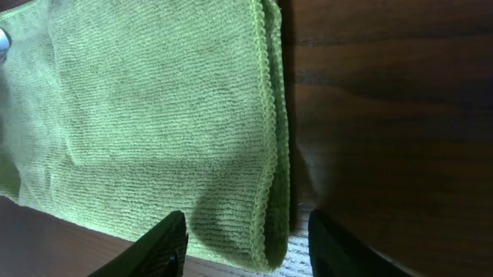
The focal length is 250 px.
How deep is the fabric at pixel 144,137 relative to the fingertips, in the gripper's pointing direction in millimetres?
47 millimeters.
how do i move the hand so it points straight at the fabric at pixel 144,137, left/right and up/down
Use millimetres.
53 millimeters left, 17 millimeters up.
